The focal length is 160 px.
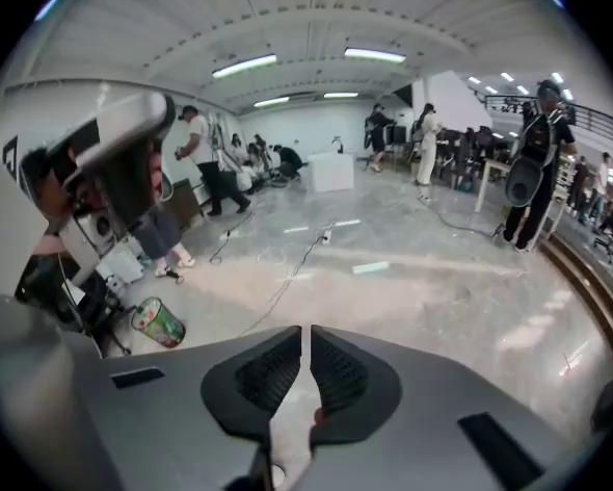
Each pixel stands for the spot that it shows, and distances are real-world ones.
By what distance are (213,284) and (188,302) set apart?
24.0cm

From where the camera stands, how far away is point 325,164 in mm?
2598

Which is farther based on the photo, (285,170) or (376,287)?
(285,170)

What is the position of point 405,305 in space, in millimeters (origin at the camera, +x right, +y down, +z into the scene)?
(602, 359, 828)

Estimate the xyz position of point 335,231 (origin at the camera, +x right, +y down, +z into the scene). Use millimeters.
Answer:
(297, -145, 1606)

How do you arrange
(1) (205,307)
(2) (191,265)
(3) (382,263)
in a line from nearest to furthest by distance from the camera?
(1) (205,307) < (3) (382,263) < (2) (191,265)

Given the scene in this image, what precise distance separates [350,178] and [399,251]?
78.80 inches

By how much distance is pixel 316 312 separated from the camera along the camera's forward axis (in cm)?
87.0

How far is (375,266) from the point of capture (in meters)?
1.122

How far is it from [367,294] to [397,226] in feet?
3.331

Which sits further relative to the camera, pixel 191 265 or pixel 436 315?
pixel 191 265

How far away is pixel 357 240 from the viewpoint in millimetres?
1428

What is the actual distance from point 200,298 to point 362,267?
4.097 feet

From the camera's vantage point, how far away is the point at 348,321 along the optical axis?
2.625 feet

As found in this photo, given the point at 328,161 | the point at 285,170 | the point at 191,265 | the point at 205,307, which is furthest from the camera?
the point at 285,170

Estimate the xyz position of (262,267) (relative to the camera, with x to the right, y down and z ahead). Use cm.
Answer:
(-36.1, 18.4, 124.5)

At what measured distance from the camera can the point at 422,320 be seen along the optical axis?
0.727 metres

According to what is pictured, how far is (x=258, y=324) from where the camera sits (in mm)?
832

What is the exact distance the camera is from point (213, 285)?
3.656ft

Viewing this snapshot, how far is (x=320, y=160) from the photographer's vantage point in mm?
2557

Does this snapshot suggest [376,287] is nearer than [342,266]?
Yes

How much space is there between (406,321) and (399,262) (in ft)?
1.676

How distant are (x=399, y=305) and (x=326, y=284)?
479 mm
